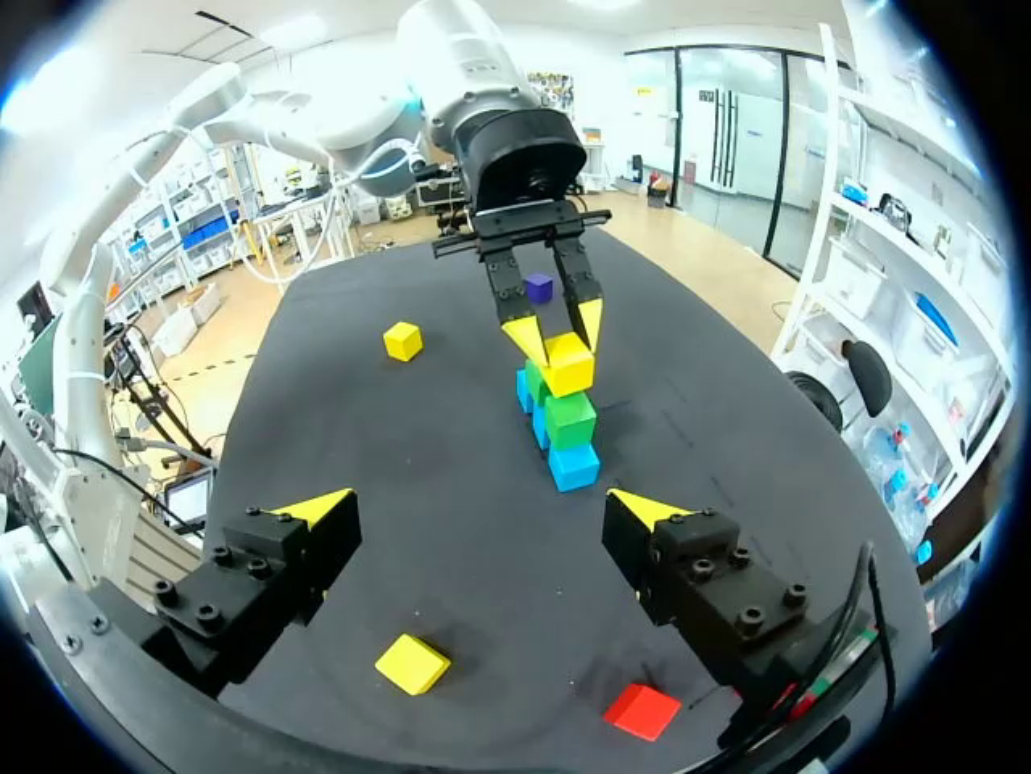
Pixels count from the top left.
(1) Any idea how wide the placed yellow cube at (x=567, y=374) is?
Solution: My estimate is 37mm.
(2) Camera distance of the placed yellow cube at (x=567, y=374)?
Solution: Maybe 225mm.
(3) Report the depth value at the green cube at (x=571, y=418).
Solution: Looks like 228mm.
